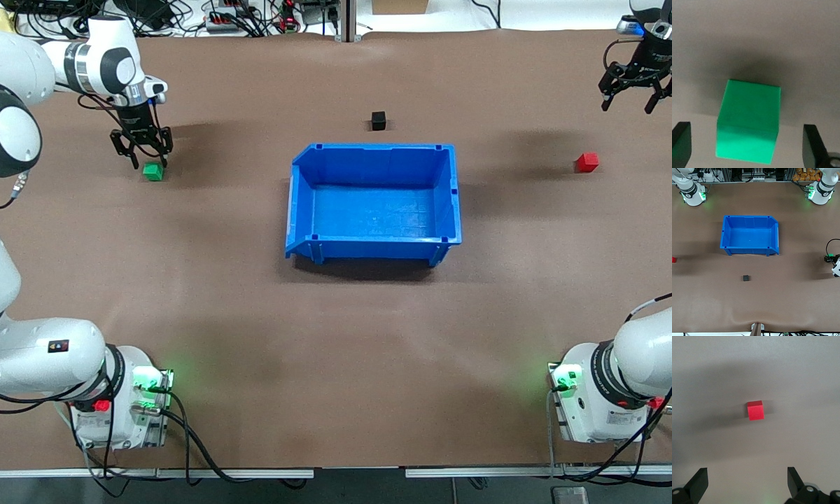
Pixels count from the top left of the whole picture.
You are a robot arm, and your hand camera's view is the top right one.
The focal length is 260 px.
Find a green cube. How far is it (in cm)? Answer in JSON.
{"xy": [748, 119], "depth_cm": 14.7}
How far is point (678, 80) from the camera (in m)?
0.174
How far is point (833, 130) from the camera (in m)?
0.188
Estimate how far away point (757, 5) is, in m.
0.134
